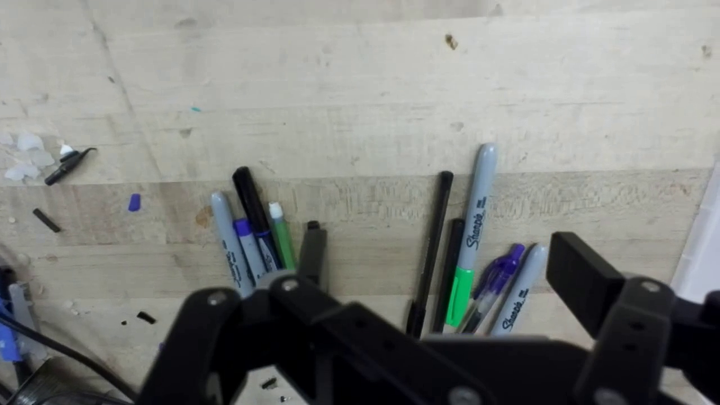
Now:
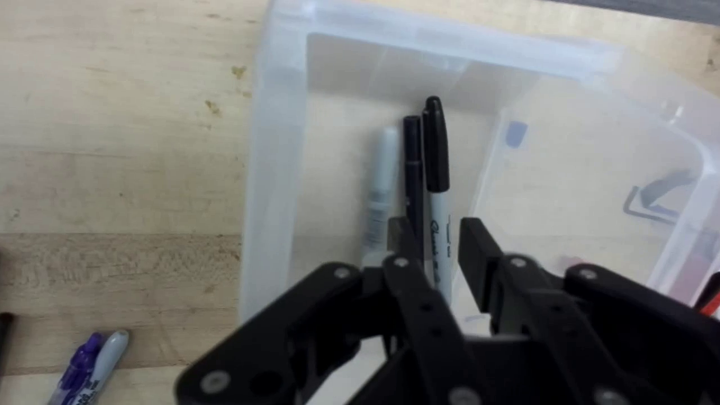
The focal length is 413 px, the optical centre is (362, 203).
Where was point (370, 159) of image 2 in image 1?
out of view
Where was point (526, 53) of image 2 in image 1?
out of view
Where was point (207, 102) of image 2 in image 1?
[703, 47]
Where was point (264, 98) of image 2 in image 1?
out of view
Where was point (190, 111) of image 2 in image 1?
[685, 57]
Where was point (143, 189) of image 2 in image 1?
[625, 131]
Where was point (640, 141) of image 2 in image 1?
out of view
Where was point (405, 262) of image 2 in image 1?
on the gripper
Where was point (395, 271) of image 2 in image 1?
on the gripper
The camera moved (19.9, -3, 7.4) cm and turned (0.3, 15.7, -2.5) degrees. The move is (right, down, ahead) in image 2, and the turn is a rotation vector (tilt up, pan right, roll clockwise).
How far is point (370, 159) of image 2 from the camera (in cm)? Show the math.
Same point in image 1: out of view, so can't triangulate
Depth by eye ≈ 22.8 cm
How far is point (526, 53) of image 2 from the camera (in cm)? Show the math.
Same point in image 1: out of view, so can't triangulate
Depth by eye ≈ 22.1 cm
